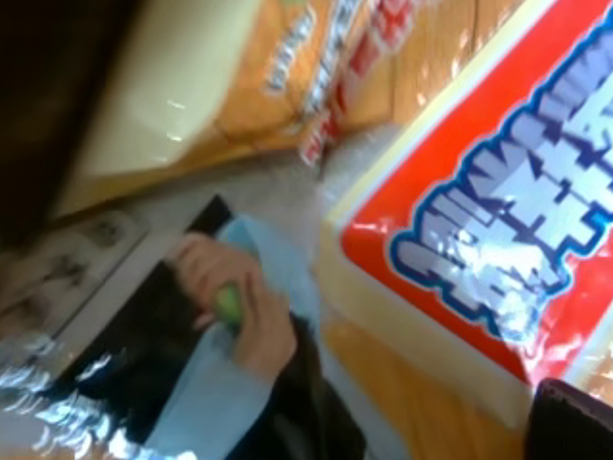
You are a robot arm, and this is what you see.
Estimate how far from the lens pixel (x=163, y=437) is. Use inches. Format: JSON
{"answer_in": 3.1}

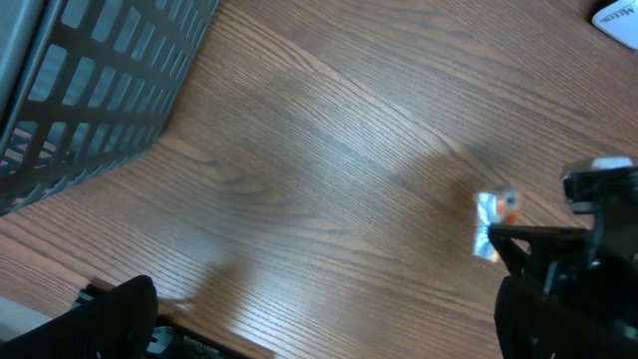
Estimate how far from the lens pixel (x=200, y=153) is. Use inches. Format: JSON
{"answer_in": 15.0}

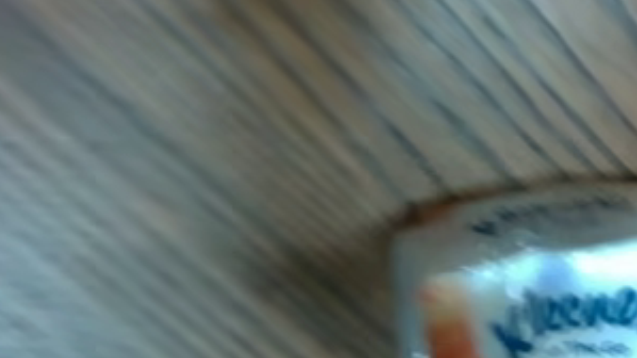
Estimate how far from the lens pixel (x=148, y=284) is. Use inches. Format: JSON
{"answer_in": 4.7}

